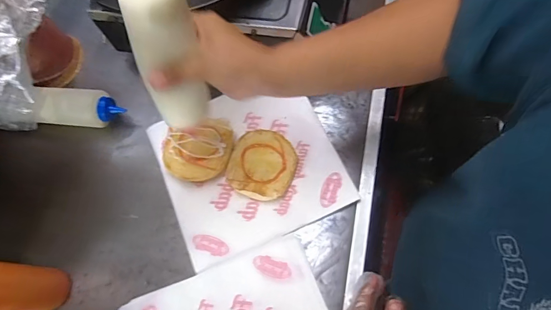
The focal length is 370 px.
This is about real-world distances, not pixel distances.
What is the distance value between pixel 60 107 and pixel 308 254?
1.486ft

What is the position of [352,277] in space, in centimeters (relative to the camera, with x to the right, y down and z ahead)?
(10.2, 16.3, 48.8)

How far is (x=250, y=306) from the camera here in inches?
19.21

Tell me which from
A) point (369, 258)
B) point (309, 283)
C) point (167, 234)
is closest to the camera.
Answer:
point (309, 283)

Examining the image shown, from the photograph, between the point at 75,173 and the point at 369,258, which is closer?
the point at 75,173

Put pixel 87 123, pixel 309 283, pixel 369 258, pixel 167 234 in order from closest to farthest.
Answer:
pixel 309 283
pixel 167 234
pixel 87 123
pixel 369 258

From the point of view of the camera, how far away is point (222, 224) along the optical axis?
0.538 meters

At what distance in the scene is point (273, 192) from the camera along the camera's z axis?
532 millimetres

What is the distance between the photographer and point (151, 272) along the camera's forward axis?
52.6 cm

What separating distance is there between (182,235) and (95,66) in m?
0.390

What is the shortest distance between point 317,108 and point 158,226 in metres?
0.307

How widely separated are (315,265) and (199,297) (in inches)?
6.48

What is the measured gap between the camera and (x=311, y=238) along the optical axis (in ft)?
1.692

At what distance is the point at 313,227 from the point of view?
52.0 cm

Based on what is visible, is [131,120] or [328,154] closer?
[328,154]

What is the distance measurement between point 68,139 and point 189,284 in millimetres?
342

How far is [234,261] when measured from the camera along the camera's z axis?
0.511m

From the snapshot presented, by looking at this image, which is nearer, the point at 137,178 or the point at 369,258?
the point at 137,178

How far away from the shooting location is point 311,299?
0.482 meters

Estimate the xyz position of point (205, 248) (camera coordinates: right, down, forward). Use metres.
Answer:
(-0.101, 0.133, 0.525)

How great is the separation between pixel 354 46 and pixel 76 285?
1.650 feet

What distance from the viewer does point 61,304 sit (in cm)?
51.9

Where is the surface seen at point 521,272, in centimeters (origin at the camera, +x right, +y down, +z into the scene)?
(17.7, 8.4, 26.5)
